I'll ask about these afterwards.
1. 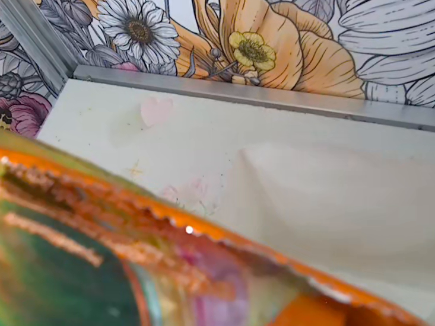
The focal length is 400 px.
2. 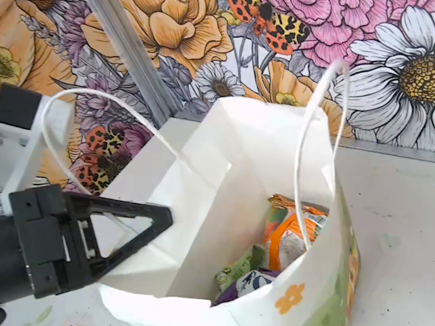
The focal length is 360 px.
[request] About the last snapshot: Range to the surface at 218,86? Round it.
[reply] Approximately 33 inches
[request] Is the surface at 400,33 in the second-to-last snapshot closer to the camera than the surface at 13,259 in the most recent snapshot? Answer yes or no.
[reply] No
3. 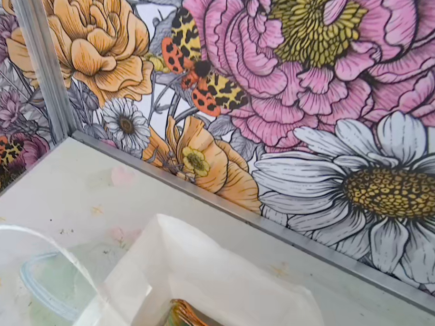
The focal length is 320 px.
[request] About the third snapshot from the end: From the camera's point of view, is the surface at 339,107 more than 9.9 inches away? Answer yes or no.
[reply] Yes
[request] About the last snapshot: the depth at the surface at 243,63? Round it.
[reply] Approximately 19 inches
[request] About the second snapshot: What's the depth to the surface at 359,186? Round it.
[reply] Approximately 22 inches
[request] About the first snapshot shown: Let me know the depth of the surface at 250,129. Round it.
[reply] Approximately 21 inches
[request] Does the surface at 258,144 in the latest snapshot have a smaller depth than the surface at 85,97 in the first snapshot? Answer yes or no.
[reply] Yes
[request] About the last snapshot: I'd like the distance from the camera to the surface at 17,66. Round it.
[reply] Approximately 23 inches
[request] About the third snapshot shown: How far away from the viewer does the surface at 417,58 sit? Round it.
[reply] Approximately 16 inches
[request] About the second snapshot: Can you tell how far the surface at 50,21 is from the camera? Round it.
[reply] Approximately 31 inches
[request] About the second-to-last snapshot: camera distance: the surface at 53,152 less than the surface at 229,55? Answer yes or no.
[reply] Yes
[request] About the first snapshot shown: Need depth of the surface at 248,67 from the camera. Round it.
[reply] Approximately 22 inches
